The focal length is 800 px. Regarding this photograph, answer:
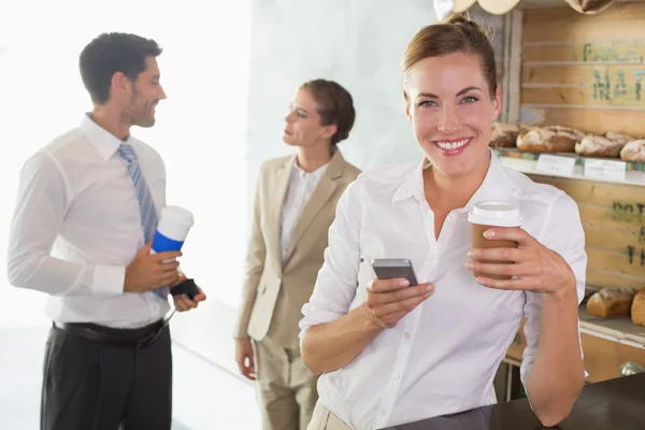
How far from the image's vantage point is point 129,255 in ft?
8.90

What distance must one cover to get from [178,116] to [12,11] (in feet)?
5.40

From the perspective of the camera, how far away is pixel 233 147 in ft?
17.8

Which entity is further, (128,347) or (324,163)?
(324,163)

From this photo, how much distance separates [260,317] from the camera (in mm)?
3203

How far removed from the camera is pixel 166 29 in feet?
20.2

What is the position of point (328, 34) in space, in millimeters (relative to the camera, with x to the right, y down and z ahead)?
(32, -959, 4266)

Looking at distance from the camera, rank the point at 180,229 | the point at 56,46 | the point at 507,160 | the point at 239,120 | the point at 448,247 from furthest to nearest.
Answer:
the point at 56,46 → the point at 239,120 → the point at 507,160 → the point at 180,229 → the point at 448,247

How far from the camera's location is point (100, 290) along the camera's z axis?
2559 millimetres

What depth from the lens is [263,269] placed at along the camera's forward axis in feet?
10.8

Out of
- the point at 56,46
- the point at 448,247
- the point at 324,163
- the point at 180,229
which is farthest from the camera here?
the point at 56,46

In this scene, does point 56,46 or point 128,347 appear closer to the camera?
point 128,347

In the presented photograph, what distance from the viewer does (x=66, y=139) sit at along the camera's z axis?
2.66 m

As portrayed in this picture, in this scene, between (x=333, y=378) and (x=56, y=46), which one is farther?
(x=56, y=46)

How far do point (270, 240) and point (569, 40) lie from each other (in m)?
1.37

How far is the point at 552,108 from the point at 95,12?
459cm

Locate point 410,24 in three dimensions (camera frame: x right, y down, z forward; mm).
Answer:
(402, -877, 3678)

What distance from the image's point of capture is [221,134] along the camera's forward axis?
555 centimetres

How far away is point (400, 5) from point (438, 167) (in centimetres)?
233

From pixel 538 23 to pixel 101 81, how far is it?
5.41ft

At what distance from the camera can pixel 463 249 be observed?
5.22ft

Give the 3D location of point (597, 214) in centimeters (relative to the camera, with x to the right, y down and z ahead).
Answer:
(103, 0, 300)

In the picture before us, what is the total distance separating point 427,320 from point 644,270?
1.61 meters
